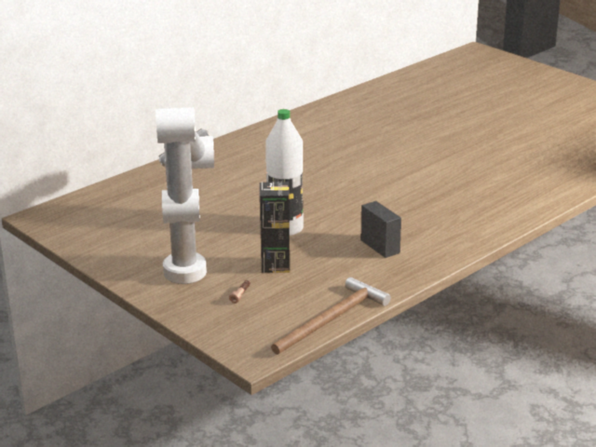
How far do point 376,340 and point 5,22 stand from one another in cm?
147.1

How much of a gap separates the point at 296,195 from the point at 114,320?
0.816 metres

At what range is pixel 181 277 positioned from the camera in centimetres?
271.9

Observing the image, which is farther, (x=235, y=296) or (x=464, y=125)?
(x=464, y=125)

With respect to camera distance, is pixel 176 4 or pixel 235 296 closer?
pixel 235 296

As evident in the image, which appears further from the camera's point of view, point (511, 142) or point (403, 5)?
point (403, 5)

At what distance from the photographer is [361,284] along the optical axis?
8.780 feet

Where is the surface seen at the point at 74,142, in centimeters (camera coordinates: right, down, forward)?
(-57.8, -21.0, 309.0)

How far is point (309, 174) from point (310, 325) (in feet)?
2.511

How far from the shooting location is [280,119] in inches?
110.71

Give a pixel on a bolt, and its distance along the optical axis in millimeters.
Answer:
(239, 291), 2667 millimeters

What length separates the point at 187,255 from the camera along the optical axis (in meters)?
2.719

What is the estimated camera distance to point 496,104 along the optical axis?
3627mm

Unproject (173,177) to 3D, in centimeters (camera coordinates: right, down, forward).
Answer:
(-27.1, -10.1, 261.4)

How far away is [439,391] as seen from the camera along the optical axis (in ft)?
11.113

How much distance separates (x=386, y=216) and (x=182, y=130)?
1.807ft

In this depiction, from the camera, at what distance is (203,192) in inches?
123.36

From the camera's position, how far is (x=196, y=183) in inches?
125.04
